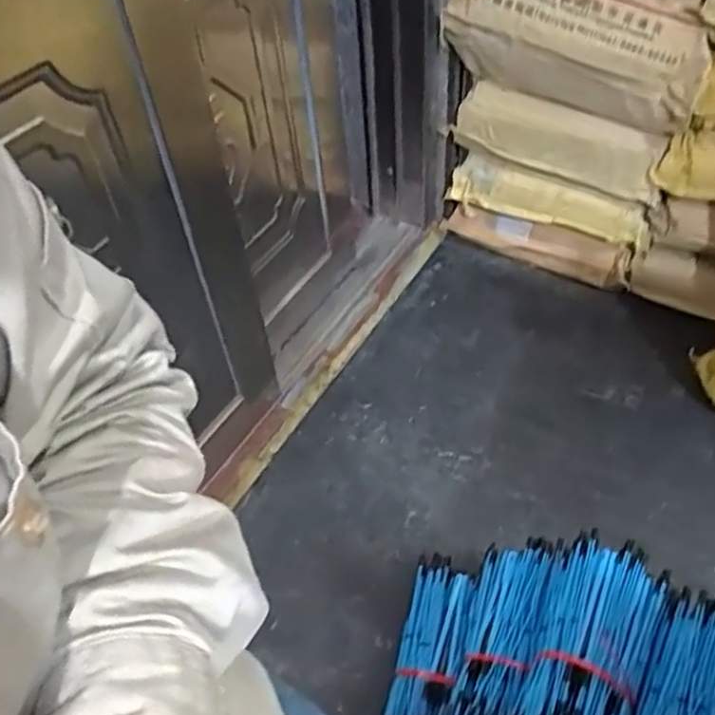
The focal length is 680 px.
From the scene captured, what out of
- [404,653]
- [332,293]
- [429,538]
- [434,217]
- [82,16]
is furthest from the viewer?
[434,217]

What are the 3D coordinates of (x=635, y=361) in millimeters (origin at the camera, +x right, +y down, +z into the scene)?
(554, 8, 1315)

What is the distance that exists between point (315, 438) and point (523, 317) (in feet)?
1.683

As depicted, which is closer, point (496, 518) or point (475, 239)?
point (496, 518)

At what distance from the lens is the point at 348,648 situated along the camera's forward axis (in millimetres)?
1004

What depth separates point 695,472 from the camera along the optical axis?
114.0 centimetres

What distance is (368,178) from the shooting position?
1609 mm

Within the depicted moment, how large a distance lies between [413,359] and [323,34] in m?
0.640

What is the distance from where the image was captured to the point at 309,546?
3.551 ft

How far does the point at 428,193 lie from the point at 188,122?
2.422 ft

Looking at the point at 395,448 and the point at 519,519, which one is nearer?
the point at 519,519

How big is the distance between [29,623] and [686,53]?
1284 millimetres

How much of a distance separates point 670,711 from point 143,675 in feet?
2.050

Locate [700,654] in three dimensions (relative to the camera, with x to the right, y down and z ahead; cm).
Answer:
(35.5, 30.8, 66.3)

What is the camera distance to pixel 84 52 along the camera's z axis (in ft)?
2.514

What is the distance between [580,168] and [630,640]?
93.5 centimetres

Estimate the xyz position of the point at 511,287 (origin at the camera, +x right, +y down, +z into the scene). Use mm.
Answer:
(346, -155, 1508)

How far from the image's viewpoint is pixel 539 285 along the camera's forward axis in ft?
4.907

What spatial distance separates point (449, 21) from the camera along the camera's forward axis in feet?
4.032

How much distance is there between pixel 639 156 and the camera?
1.270m

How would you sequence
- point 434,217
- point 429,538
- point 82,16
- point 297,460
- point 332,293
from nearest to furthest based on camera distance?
point 82,16
point 429,538
point 297,460
point 332,293
point 434,217

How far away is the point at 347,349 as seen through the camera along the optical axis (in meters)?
1.382
